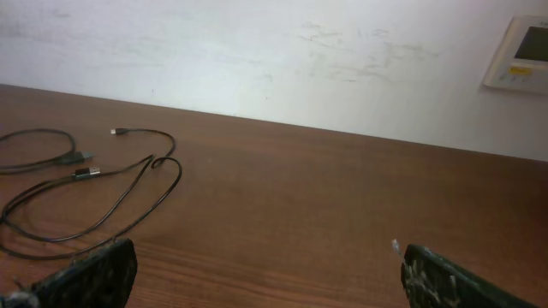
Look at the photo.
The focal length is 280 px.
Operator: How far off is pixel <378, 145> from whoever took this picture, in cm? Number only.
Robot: 57.8
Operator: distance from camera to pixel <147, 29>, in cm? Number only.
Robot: 57.4
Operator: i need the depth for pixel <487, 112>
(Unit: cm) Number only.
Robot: 56.3
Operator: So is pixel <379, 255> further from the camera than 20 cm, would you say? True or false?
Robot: True.
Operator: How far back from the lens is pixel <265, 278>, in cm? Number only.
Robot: 28.0
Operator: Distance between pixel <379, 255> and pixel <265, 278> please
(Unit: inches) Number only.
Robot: 5.4
